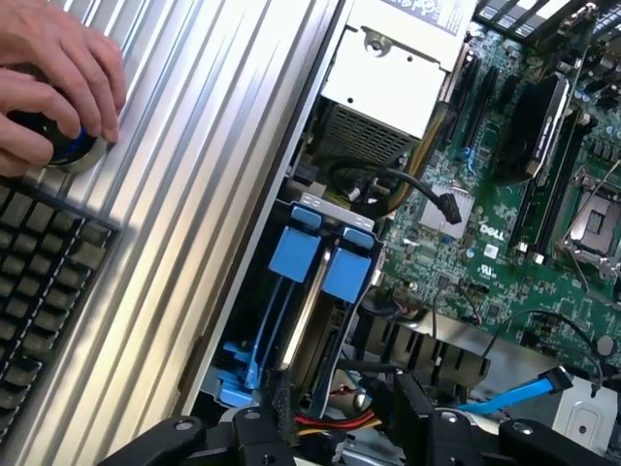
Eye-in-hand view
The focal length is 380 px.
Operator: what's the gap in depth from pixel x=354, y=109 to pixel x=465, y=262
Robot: ~16.1 cm
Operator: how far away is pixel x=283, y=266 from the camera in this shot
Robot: ~21.0 cm
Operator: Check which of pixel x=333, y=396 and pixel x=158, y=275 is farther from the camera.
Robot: Pixel x=158, y=275
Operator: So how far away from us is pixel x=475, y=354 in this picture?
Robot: ~28.8 cm
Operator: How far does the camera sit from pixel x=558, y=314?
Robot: ~36.1 cm
